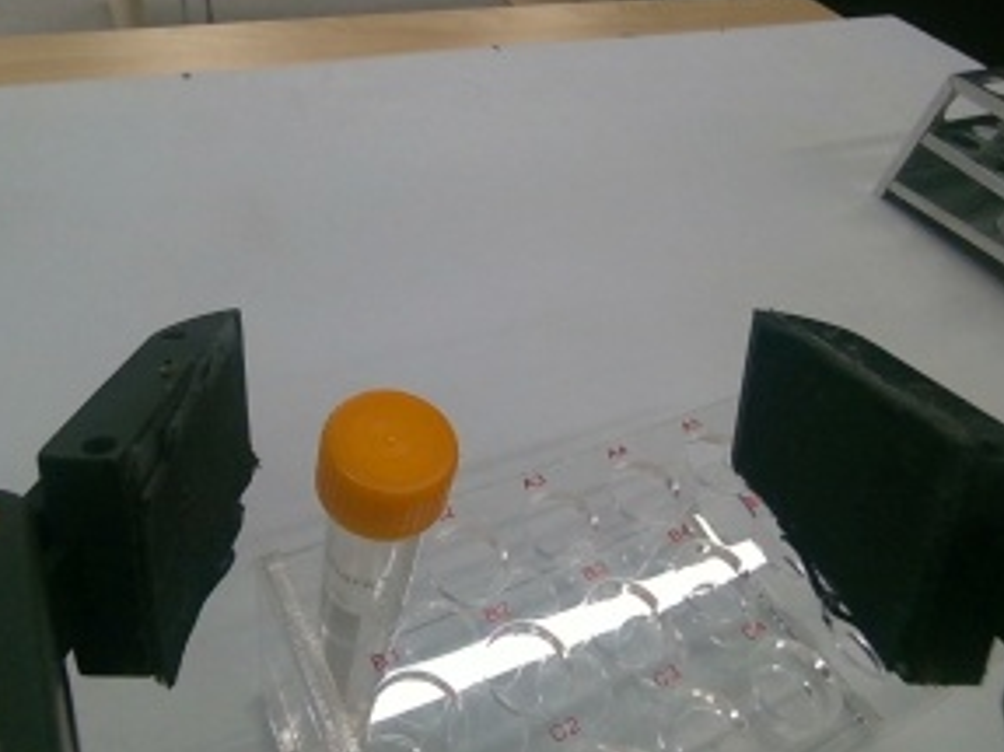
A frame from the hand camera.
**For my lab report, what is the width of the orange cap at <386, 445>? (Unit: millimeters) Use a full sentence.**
To fit around the orange cap at <386, 445>, the fingers should spread 19 millimeters.

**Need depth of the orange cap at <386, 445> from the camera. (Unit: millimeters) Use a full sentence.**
The camera's distance to the orange cap at <386, 445> comes out to 112 millimeters.

